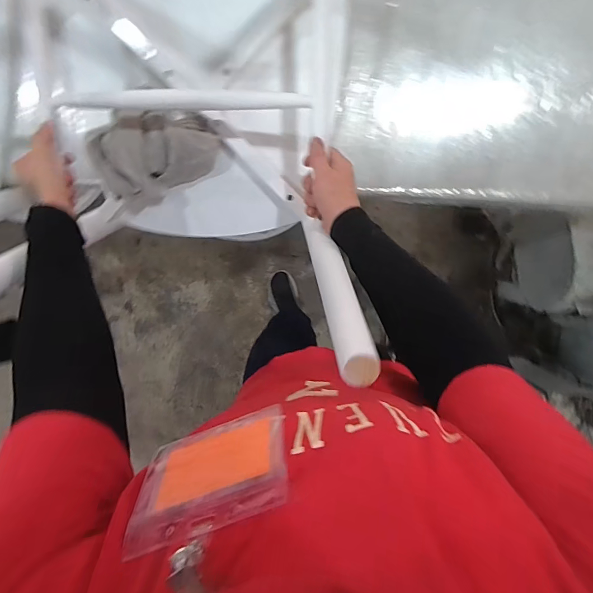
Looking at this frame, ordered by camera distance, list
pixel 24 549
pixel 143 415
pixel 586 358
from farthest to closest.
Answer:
pixel 143 415 > pixel 586 358 > pixel 24 549

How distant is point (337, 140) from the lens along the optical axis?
663 millimetres

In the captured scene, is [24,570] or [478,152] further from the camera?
[478,152]

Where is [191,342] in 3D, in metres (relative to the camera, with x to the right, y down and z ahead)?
(-0.402, 0.176, 1.477)

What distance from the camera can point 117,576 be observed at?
0.686ft

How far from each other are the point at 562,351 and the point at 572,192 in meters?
0.605

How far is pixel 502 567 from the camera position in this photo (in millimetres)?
178

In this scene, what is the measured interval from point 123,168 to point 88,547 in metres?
0.480

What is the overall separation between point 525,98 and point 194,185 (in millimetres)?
570

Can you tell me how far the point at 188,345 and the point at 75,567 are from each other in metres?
1.294

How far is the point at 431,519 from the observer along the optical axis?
0.649 ft

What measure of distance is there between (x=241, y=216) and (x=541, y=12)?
595 millimetres

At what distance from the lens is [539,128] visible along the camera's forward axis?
660mm

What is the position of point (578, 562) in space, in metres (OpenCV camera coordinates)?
(0.128, 0.120, 0.175)

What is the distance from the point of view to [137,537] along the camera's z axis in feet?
0.744

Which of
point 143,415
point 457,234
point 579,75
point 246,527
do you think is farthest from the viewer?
point 143,415

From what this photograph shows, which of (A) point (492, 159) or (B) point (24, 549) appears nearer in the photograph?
(B) point (24, 549)

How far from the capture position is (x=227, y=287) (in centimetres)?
140.0

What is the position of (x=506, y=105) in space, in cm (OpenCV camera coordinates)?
(35.4, -32.2, 65.2)

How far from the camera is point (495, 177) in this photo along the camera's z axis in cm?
68.4

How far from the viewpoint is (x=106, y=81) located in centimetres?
64.8

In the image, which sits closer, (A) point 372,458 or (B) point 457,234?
(A) point 372,458

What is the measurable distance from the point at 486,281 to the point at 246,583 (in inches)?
53.99
